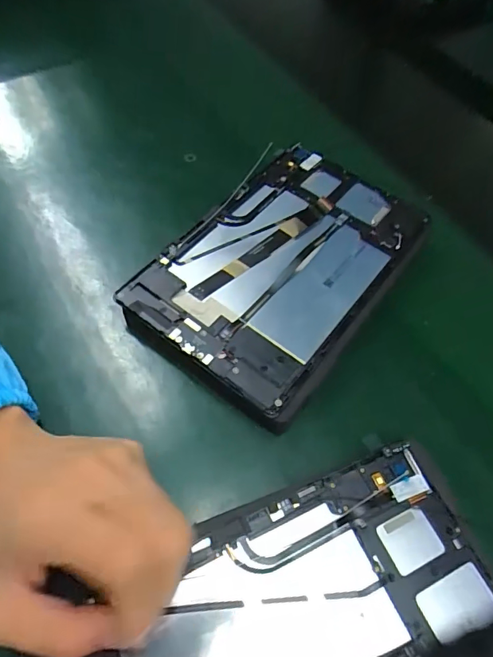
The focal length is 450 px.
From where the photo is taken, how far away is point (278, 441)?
0.312 meters

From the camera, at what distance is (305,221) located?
1.267ft

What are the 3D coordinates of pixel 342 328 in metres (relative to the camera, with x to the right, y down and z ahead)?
(0.071, 0.000, 0.332)

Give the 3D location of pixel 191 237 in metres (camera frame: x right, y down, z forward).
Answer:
(-0.045, -0.075, 0.367)

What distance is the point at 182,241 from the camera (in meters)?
0.363

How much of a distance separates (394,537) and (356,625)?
0.185 ft

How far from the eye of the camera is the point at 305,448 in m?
0.312

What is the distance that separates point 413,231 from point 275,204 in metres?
0.121

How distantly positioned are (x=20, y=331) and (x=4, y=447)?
13.4 centimetres

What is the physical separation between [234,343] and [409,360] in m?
0.138

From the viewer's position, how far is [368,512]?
0.265 meters

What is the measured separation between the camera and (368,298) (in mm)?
347

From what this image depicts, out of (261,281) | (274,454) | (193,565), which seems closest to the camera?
(193,565)

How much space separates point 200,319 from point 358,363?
121 mm

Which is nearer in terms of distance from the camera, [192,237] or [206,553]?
[206,553]

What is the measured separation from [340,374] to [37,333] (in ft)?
0.775

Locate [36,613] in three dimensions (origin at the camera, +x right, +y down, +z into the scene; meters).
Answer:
(-0.092, 0.125, 0.196)

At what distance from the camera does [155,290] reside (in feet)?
1.102

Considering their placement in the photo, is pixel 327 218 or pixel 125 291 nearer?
pixel 125 291

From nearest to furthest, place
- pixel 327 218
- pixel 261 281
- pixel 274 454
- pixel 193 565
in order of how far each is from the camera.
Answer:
pixel 193 565, pixel 274 454, pixel 261 281, pixel 327 218

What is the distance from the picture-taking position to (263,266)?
0.358 metres

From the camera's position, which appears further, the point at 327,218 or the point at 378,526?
the point at 327,218

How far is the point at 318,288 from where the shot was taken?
0.351 meters
